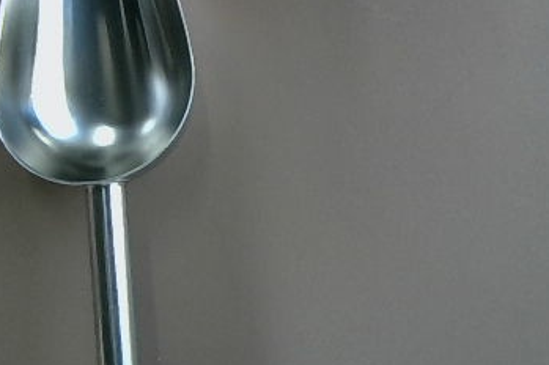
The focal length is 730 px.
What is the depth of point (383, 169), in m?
0.369
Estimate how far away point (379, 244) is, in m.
0.369
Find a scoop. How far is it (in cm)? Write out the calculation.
Pixel: (93, 57)
Opposite edges: (5, 147), (169, 147)
Size in the image = 169 - 5 = 164 px
Actual size ~ 7.5 cm
Distance = focal length * actual size / size in the image = 730 * 7.5 / 164 = 33.4 cm
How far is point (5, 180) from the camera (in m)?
0.380
